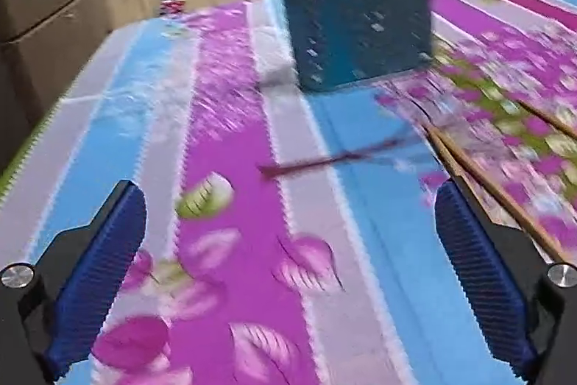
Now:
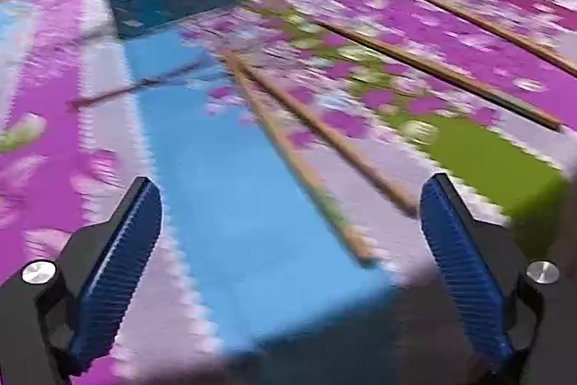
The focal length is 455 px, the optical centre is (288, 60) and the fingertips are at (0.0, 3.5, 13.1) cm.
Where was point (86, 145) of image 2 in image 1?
[290, 227]
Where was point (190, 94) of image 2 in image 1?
[399, 177]
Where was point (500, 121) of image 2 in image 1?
out of view
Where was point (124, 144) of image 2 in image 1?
[337, 233]
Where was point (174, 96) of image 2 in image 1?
[383, 177]
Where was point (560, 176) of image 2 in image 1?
out of view
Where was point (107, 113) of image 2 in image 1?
[308, 189]
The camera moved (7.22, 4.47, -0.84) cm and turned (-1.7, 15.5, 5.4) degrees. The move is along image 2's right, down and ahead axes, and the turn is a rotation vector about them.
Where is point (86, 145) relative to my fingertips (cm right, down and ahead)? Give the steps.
Match in image 1: (290, 227)
Lens distortion: too large to triangulate
Depth ≈ 28.0 cm
Right of the camera ≈ -13.6 cm
Down from the camera ≈ 5.7 cm
Offset = (right, down, depth) − fingertips = (-13.6, 5.7, 28.0) − (0.0, 3.5, 13.1) = (-13.6, 2.2, 14.9) cm
Would the fingertips close on that exact spot? no
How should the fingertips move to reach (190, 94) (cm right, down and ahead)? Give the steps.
Match in image 1: (399, 177)
Lens distortion: too large to triangulate
Depth ≈ 32.4 cm
Right of the camera ≈ -7.2 cm
Down from the camera ≈ 2.5 cm
Offset = (right, down, depth) − fingertips = (-7.2, 2.5, 32.4) − (0.0, 3.5, 13.1) = (-7.2, -1.0, 19.3) cm
Would the fingertips close on that exact spot? no
